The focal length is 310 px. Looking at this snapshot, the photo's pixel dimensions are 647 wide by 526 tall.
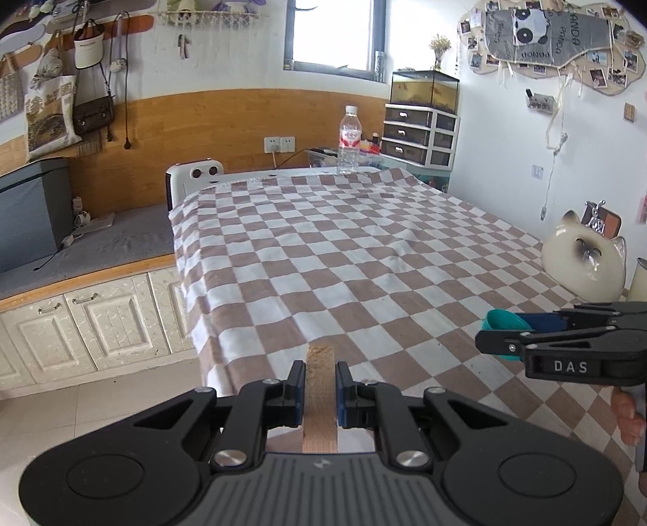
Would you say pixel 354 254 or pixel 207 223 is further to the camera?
pixel 207 223

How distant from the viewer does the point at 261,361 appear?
0.769 ft

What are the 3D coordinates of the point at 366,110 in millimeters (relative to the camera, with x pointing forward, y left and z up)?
(1664, -251, 916)

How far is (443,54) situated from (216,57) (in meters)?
1.085

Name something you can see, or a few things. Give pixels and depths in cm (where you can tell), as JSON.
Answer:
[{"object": "tabletop", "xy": [363, 252], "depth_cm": 43.3}, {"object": "water bottle", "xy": [350, 140]}]

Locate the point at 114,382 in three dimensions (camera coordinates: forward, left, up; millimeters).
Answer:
(992, 874, -468)

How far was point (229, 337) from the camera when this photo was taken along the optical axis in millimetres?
258

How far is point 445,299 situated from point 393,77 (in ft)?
4.789

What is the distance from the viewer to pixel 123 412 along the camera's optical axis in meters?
0.875

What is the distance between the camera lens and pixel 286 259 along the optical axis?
397mm

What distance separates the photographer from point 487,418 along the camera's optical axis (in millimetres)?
68

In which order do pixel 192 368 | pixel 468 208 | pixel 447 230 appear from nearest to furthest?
pixel 447 230
pixel 468 208
pixel 192 368

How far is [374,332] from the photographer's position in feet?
0.904

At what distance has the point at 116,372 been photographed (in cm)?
100.6

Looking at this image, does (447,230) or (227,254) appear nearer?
(227,254)

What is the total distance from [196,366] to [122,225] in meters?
0.682

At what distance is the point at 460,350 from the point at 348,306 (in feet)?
0.396

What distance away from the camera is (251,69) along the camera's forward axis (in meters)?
1.288
